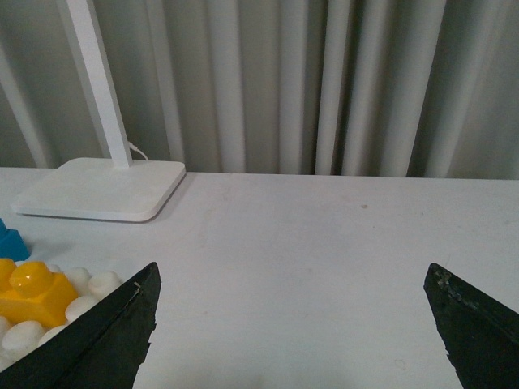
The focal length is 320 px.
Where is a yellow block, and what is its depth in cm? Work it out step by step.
Location: (35, 293)
Endpoints: (35, 320), (40, 262)
Size in the image = √((40 - 35)² + (320 - 262)²) = 58 px
True size ≈ 4.8 cm
Distance from the camera = focal length × true size / size in the image = 320 × 4.8 / 58 = 26.5 cm
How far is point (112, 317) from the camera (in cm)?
7.3
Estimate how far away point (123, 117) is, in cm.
56.5
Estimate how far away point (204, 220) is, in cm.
43.0
